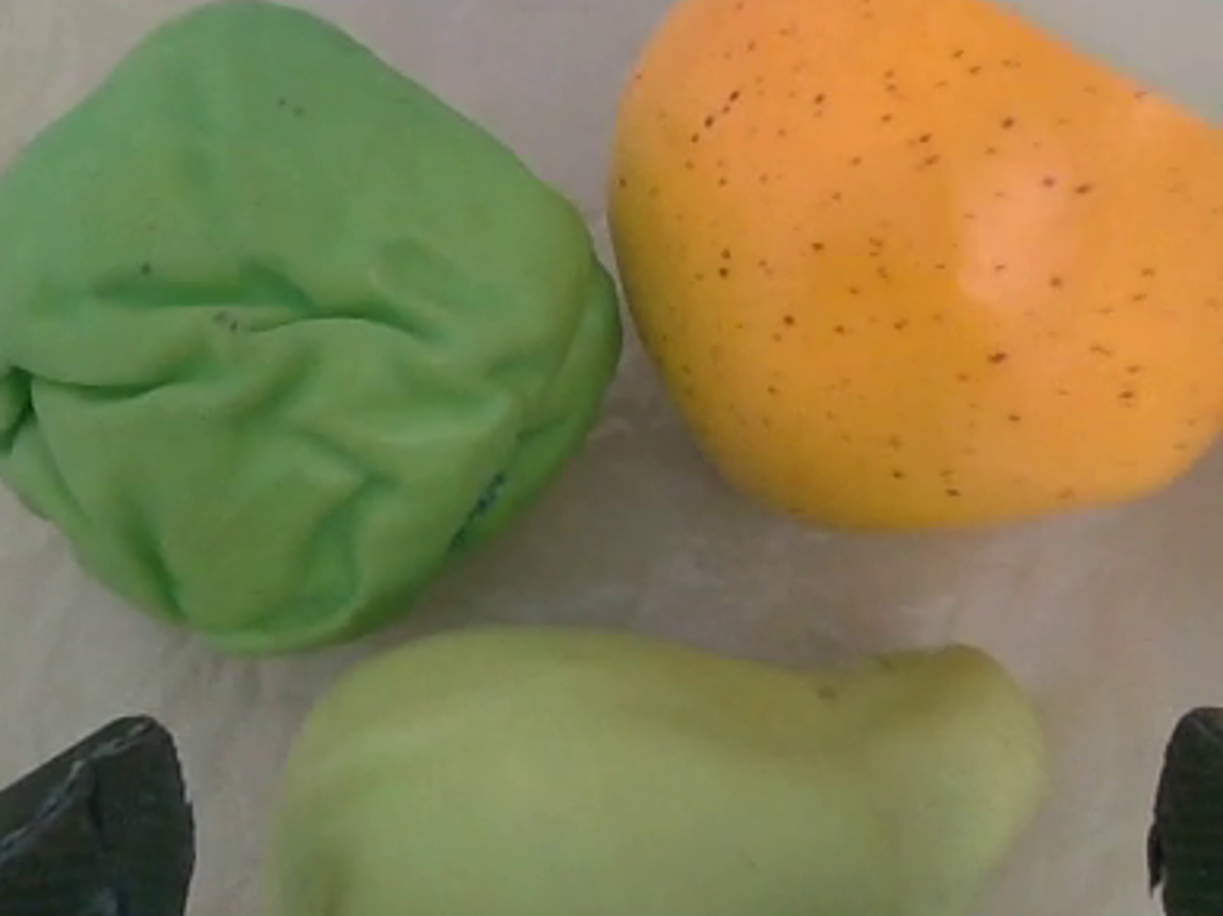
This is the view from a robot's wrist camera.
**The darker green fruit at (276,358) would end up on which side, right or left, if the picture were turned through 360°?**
Left.

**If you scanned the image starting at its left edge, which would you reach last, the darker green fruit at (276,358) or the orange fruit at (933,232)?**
The orange fruit.

